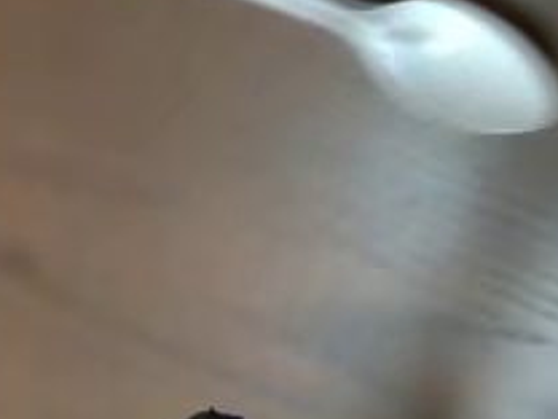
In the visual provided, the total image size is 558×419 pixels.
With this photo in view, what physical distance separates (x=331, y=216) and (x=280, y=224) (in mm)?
20

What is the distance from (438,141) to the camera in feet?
0.947

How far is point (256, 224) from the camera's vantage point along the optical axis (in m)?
0.332

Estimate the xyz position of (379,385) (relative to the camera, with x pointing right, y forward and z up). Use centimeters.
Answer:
(4.0, 34.6, -6.9)

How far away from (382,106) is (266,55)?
4.2 centimetres

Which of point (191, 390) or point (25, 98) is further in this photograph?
point (191, 390)

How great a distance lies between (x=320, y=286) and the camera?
334mm

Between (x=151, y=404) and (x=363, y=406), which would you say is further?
(x=151, y=404)

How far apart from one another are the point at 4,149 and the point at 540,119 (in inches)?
7.98

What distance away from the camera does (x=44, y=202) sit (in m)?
0.363

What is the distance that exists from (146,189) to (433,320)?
117mm

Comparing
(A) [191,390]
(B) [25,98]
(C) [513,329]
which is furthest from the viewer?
(A) [191,390]

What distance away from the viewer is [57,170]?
353 mm

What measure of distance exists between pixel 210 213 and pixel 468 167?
10.0cm

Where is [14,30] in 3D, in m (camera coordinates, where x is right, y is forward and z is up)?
(-0.090, 0.330, 0.063)

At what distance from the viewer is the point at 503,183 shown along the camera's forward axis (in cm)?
28.7

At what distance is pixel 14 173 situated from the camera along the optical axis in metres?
0.361

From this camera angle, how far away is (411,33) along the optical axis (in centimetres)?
26.9

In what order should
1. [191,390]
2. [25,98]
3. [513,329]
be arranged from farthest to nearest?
[191,390] → [25,98] → [513,329]

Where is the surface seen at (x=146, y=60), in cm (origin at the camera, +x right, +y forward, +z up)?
(-4.4, 31.6, 5.2)

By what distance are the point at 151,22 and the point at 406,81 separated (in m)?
0.090

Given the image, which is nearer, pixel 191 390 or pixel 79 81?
pixel 79 81

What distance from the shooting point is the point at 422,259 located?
12.30 inches
